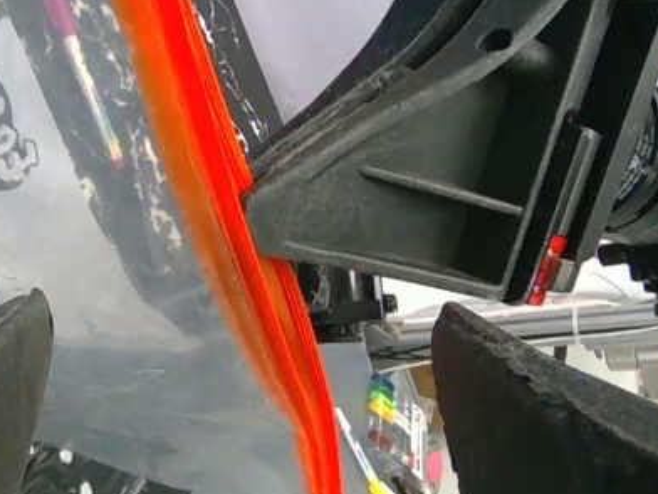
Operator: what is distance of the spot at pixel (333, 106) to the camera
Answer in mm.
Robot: It's roughly 178mm from the lens.
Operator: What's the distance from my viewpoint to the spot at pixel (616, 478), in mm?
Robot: 75mm or so.
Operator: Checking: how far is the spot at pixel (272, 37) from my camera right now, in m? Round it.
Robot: 0.78m from the camera.
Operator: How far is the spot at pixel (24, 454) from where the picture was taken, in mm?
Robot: 128mm, roughly.
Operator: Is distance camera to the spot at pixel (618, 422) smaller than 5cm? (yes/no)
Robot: no
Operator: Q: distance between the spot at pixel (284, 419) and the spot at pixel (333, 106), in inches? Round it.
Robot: Approximately 3in.
